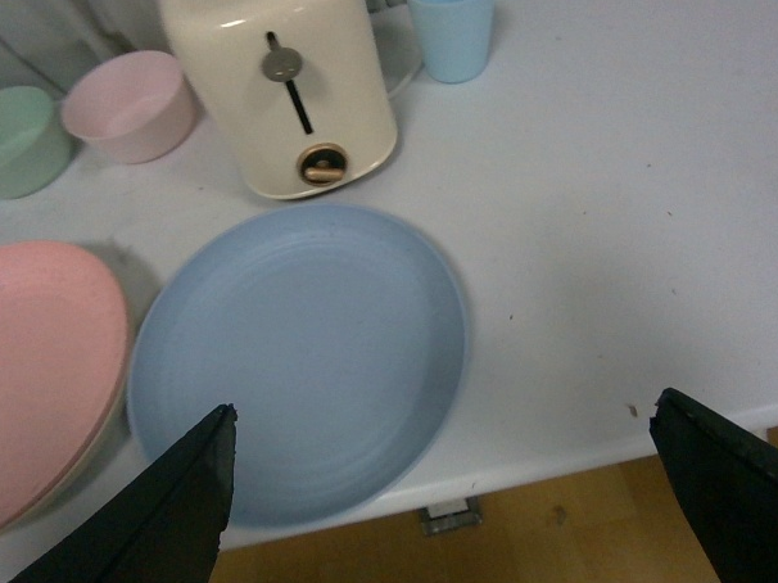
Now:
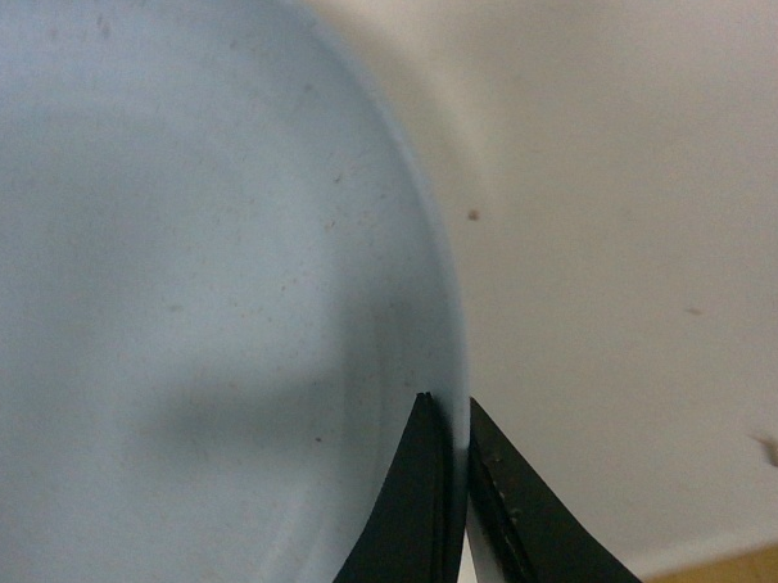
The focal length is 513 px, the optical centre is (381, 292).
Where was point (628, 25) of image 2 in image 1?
[580, 253]
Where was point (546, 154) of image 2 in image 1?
[547, 298]
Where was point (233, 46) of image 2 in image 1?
[430, 253]
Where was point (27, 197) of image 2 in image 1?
[346, 300]
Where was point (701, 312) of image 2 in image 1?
[611, 359]
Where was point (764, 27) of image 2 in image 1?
[634, 257]
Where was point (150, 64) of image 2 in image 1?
[398, 258]
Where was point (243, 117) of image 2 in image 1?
[432, 276]
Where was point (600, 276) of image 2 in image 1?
[568, 343]
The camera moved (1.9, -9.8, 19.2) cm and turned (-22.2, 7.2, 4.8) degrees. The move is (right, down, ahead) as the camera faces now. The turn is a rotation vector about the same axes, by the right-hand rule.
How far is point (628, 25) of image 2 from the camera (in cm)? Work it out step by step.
Same point in image 1: (580, 253)
Lens distortion: small
Corrected for the turn = (580, 253) rotated by (22.2, -7.2, -4.8) degrees = (514, 26)
Disparity in x = 514 − 628 = -114 px
Pixels from centre = 514 − 381 = 133 px
Depth = (focal length × move right − pixels from centre × move ahead) ÷ disparity = (513 × 1.9 − 133 × 19.2) ÷ (-114) = (974.7 − 2553.6) ÷ (-114) = -1578.9 ÷ (-114) = 13.9 cm
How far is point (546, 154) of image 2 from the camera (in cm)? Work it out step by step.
Same point in image 1: (547, 298)
Lens distortion: small
Corrected for the turn = (547, 298) rotated by (22.2, -7.2, -4.8) degrees = (479, 81)
Disparity in y = 81 − 154 = -73 px
Pixels from centre = 81 − 292 = -211 px
Depth = (focal length × move down − pixels from centre × move ahead) ÷ disparity = (513 × (-9.8) − (-211) × 19.2) ÷ (-73) = (-5027.4 − (-4051.2)) ÷ (-73) = -976.2 ÷ (-73) = 13.4 cm
